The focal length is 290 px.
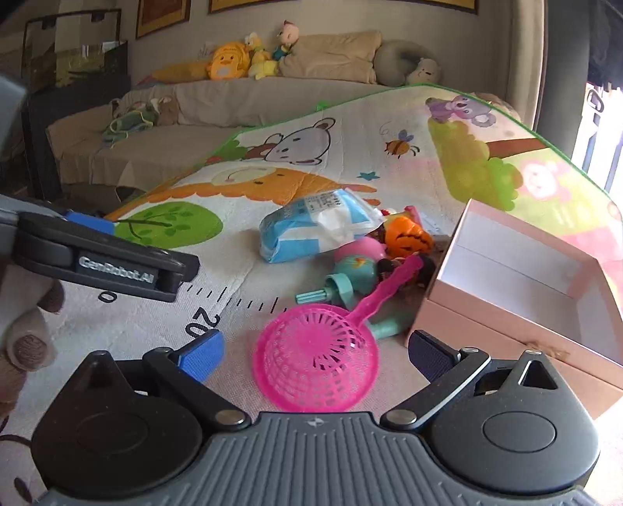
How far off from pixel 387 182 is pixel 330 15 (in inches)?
49.22

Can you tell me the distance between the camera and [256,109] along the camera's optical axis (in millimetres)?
1293

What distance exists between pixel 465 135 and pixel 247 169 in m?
0.44

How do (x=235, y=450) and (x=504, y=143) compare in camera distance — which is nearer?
(x=235, y=450)

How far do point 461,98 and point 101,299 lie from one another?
2.436 ft

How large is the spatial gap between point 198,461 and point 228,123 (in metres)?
1.62

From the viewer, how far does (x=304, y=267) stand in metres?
0.29

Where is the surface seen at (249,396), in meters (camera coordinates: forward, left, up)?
(0.170, 0.042, -0.085)

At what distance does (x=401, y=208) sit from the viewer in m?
0.43

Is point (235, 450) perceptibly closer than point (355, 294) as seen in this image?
Yes

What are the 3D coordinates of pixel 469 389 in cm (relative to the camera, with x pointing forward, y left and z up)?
(6.9, -4.4, -3.6)

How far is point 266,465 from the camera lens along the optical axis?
1.67 inches

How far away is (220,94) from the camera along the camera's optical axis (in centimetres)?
133.3

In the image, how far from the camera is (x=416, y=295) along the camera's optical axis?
0.25 m

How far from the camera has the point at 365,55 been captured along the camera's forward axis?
41.81 inches

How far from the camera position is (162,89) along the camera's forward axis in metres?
1.43

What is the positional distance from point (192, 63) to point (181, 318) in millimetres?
1833

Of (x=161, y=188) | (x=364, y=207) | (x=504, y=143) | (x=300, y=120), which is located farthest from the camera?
(x=300, y=120)

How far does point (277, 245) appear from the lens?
0.27 metres

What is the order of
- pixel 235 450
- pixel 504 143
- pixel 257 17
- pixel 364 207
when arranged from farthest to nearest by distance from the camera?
pixel 257 17
pixel 504 143
pixel 364 207
pixel 235 450

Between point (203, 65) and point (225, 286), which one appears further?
point (203, 65)

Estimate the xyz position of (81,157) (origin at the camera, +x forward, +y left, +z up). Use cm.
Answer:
(114.1, 129.7, 58.9)

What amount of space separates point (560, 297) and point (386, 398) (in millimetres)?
279
